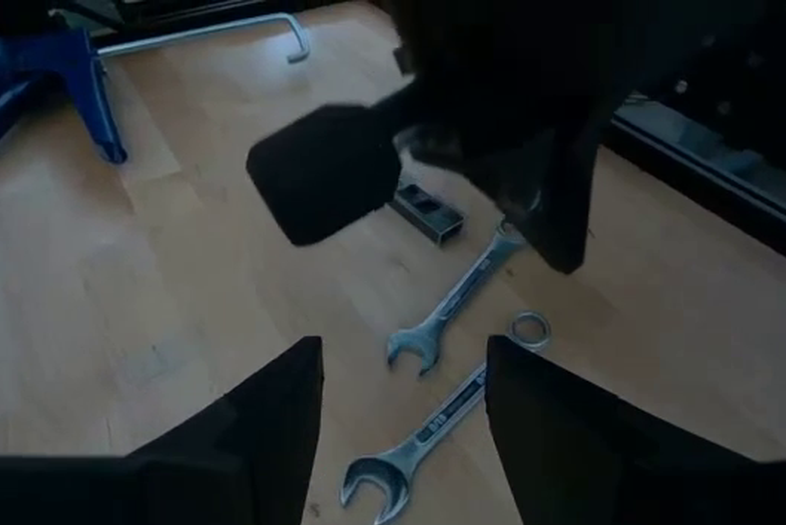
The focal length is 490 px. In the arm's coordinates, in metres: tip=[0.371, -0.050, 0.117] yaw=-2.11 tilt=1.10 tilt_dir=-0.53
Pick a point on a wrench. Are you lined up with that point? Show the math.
Wrench: pixel (418, 339)
Spot straight below the gripper: (387, 519)
Offset right in the image ≈ 0.021 m
Offset up in the image ≈ 0.090 m
Image right, in the arm's axes = (cos(yaw), sin(yaw)) = (cos(-2.11), sin(-2.11)) = (-0.513, -0.858)
Image up, in the arm's axes = (-sin(yaw), cos(yaw)) = (0.858, -0.513)
Move = offset right × image right + offset up × image up = 0.021 × (-0.513, -0.858) + 0.090 × (0.858, -0.513) = (0.066, -0.064) m
New position = tip + move = (0.371, -0.050) + (0.066, -0.064) = (0.437, -0.114) m
Length of the move = √(0.066² + (-0.064)²) = 0.092 m
Lined up (within 0.02 m)? 0.092 ≥ 0.02, so no
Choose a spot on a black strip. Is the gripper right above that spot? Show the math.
Black strip: pixel (709, 186)
Spot straight below the gripper: (387, 519)
Offset right in the image ≈ 0.233 m
Offset up in the image ≈ 0.210 m
Image right, in the arm's axes = (cos(yaw), sin(yaw)) = (cos(-2.11), sin(-2.11)) = (-0.513, -0.858)
Image up, in the arm's axes = (-sin(yaw), cos(yaw)) = (0.858, -0.513)
Move = offset right × image right + offset up × image up = 0.233 × (-0.513, -0.858) + 0.210 × (0.858, -0.513) = (0.061, -0.308) m
New position = tip + move = (0.371, -0.050) + (0.061, -0.308) = (0.432, -0.358) m
Length of the move = √(0.061² + (-0.308)²) = 0.314 m
Lined up (within 0.02 m)? 0.314 ≥ 0.02, so no
